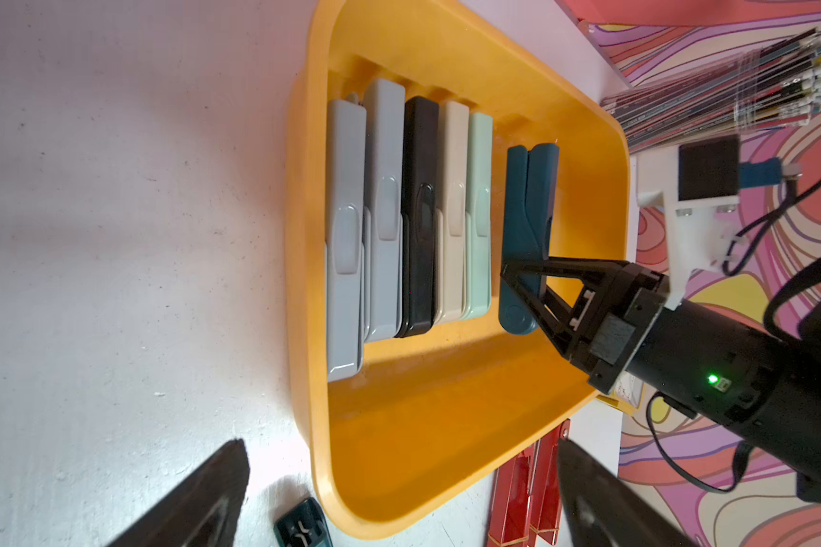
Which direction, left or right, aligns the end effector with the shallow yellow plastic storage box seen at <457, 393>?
right

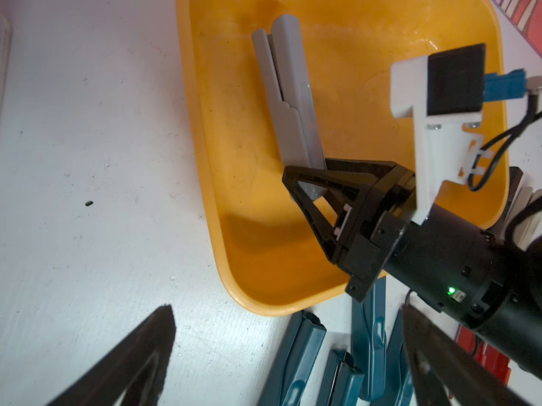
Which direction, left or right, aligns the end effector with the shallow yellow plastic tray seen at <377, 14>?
right

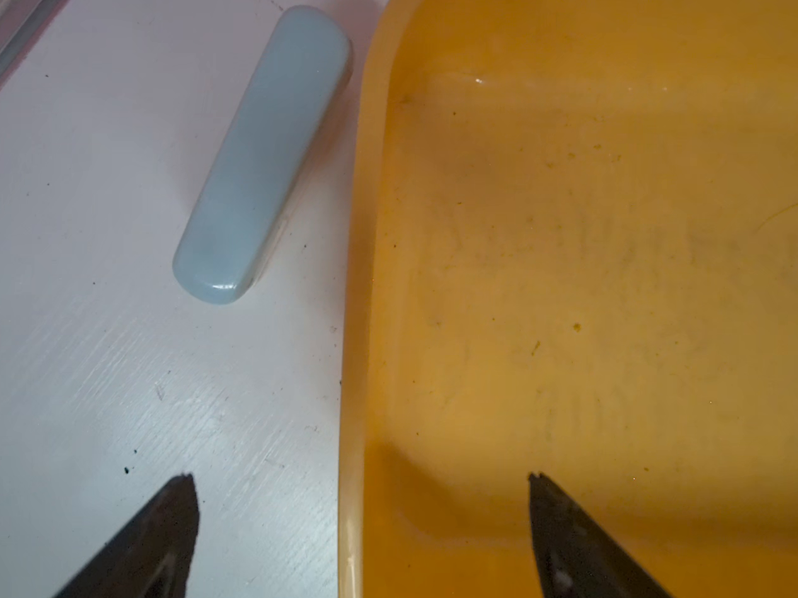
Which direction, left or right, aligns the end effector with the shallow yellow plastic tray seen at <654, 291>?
right

